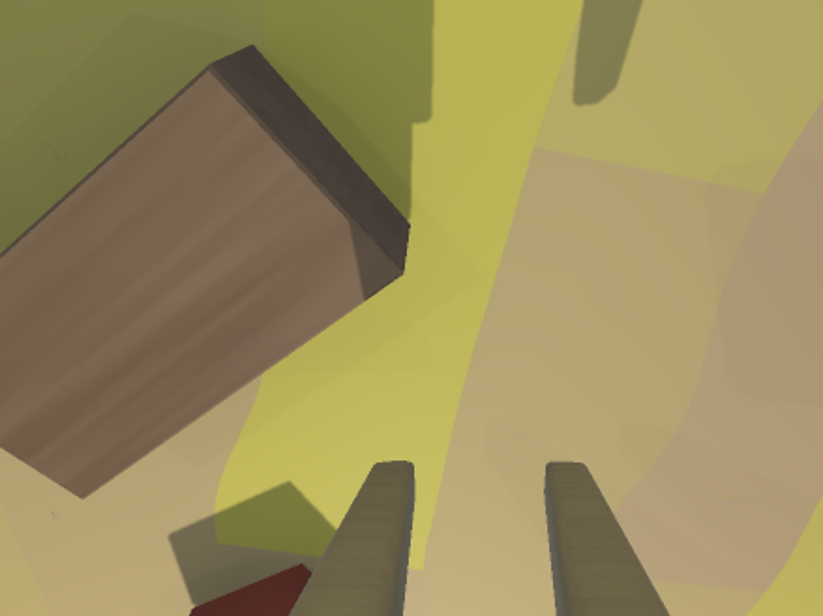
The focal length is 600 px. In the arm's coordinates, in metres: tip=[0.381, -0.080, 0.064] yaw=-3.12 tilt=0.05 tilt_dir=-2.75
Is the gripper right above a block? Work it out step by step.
Block: pixel (184, 272)
Spot straight below the gripper: (473, 372)
Error right in the image ≈ -0.046 m
Error up in the image ≈ 0.037 m
Image right, in the arm's axes = (cos(yaw), sin(yaw)) = (cos(-3.12), sin(-3.12)) = (-1.000, -0.022)
Image up, in the arm's axes = (-sin(yaw), cos(yaw)) = (0.022, -1.000)
Move = error right × image right + error up × image up = -0.046 × (-1.000, -0.022) + 0.037 × (0.022, -1.000) = (0.047, -0.036) m
Target = tip + move = (0.381, -0.080) + (0.047, -0.036) = (0.428, -0.116) m
Length of the move = √(0.047² + (-0.036)²) = 0.059 m
Lined up (within 0.02 m)? 0.059 ≥ 0.02, so no
